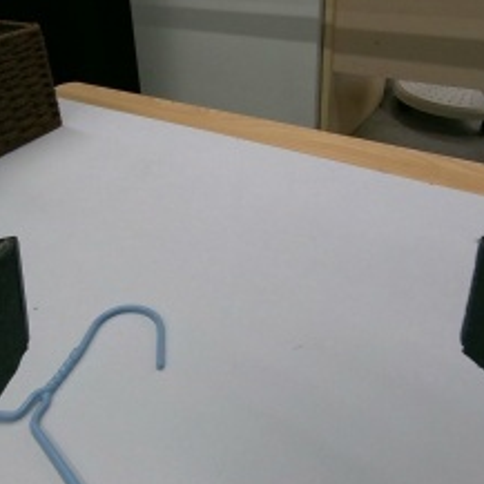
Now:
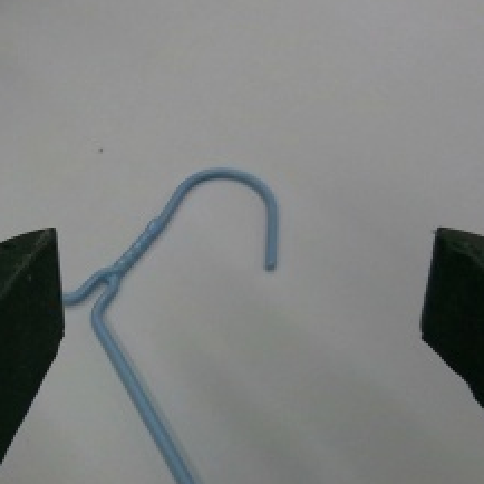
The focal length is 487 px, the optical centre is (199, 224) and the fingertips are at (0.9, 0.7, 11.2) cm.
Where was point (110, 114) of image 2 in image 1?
[41, 281]
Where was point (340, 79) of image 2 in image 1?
[205, 229]
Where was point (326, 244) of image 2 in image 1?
[200, 344]
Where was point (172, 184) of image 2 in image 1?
[88, 321]
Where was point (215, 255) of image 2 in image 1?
[120, 366]
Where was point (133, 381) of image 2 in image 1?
[64, 465]
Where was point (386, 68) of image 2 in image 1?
[238, 216]
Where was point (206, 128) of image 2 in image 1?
[111, 279]
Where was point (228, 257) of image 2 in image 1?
[131, 367]
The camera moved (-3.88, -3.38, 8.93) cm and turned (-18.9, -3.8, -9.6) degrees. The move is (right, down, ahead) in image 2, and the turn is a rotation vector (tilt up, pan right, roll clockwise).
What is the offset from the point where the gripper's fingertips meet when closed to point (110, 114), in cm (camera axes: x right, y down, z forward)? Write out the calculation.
Same point in image 1: (41, 281)
Lens distortion: small
Corrected for the turn = (41, 281) rotated by (18.9, 3.8, 9.6) degrees = (79, 95)
Shift in x = 79 - 110 = -31 px
Pixels from centre = 79 - 199 = -120 px
Depth = (focal length * move right - pixels from centre * move ahead) / shift = (487 * (-3.88) - (-120) * 8.93) / (-31) = (-1889.56 - (-1071.6)) / (-31) = -817.96 / (-31) = 26.4 cm
Right of the camera = (x - centre x) * depth / focal length = (110 - 199) * 26.4 / 487 = -4.8 cm
Down from the camera = (y - centre y) * depth / focal length = (114 - 224) * 26.4 / 487 = -6.0 cm
Offset = (right, down, depth) - fingertips = (-4.8, -6.0, 26.4) - (0.9, 0.7, 11.2) = (-5.7, -6.7, 15.2) cm
Between the fingers? no
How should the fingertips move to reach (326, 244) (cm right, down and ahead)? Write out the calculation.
Same point in image 1: (200, 344)
Lens distortion: small
Corrected for the turn = (200, 344) rotated by (18.9, 3.8, 9.6) degrees = (226, 183)
Shift in x = 226 - 326 = -100 px
Pixels from centre = 226 - 199 = 27 px
Depth = (focal length * move right - pixels from centre * move ahead) / shift = (487 * (-3.88) - 27 * 8.93) / (-100) = (-1889.56 - 241.11) / (-100) = -2130.67 / (-100) = 21.3 cm
Right of the camera = (x - centre x) * depth / focal length = (326 - 199) * 21.3 / 487 = 5.6 cm
Down from the camera = (y - centre y) * depth / focal length = (244 - 224) * 21.3 / 487 = 0.9 cm
Offset = (right, down, depth) - fingertips = (5.6, 0.9, 21.3) - (0.9, 0.7, 11.2) = (4.7, 0.2, 10.1) cm
Between the fingers? no
